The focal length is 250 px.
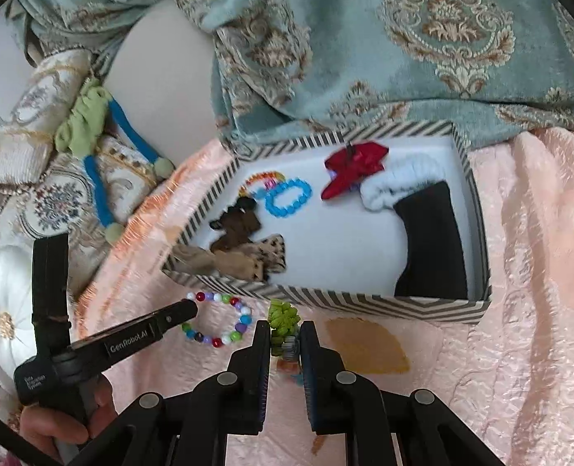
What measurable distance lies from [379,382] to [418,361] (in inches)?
1.17

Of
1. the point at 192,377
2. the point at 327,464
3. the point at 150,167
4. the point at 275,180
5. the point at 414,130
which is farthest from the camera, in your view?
the point at 150,167

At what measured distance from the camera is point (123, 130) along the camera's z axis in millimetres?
689

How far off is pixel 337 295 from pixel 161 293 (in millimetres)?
235

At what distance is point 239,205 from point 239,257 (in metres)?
0.108

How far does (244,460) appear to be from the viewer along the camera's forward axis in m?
0.129

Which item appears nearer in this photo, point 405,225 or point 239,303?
point 405,225

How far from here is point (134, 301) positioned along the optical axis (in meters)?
0.330

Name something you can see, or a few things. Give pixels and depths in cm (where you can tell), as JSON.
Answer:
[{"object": "bead bracelet", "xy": [241, 327]}, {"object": "white-floored striped box", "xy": [360, 300], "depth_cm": 15.6}]

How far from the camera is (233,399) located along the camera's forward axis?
0.222 ft

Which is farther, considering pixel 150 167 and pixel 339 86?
pixel 150 167

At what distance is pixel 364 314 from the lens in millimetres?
176

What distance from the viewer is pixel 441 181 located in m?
0.186

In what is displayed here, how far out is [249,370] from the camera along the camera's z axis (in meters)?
0.082

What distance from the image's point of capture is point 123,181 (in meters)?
0.665

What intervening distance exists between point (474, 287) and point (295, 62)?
0.425 m

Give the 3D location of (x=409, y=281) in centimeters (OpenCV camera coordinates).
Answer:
(8.4, 3.1, 15.6)

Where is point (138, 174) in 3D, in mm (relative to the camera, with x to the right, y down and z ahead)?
(-469, -201, 703)
